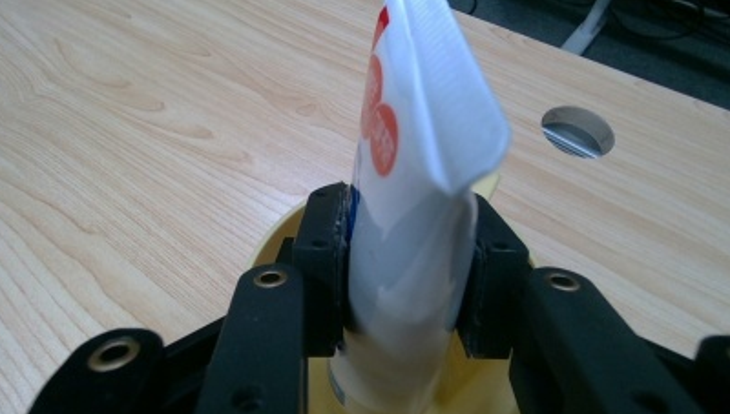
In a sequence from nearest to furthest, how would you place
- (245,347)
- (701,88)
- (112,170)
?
(245,347)
(112,170)
(701,88)

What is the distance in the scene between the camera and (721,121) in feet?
0.944

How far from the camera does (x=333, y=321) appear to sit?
0.081m

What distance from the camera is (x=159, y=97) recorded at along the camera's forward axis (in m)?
0.294

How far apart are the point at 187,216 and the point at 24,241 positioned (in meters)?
0.093

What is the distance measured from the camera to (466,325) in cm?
8.3

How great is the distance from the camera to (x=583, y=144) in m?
0.277

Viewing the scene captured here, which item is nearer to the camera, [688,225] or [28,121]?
[688,225]

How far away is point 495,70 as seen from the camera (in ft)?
1.033

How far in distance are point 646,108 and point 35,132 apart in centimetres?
44.2

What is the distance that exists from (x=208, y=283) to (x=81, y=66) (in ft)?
0.761

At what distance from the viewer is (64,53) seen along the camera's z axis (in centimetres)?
32.1

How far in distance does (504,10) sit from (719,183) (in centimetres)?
145.3

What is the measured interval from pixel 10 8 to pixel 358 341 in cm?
47.1

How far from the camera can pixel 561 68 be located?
0.317 metres

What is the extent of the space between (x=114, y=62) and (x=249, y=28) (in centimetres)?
11.3

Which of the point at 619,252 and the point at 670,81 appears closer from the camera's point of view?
the point at 619,252

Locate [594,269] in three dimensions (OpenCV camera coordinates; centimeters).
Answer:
(12.8, 3.5, 22.2)

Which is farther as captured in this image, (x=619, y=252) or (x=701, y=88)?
(x=701, y=88)

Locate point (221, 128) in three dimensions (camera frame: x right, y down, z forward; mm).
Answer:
(-101, -55, 277)

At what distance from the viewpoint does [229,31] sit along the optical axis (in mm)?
339

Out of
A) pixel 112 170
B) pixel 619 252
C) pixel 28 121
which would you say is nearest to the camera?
pixel 619 252

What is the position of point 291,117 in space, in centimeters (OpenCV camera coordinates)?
(-5.3, -6.4, 28.4)
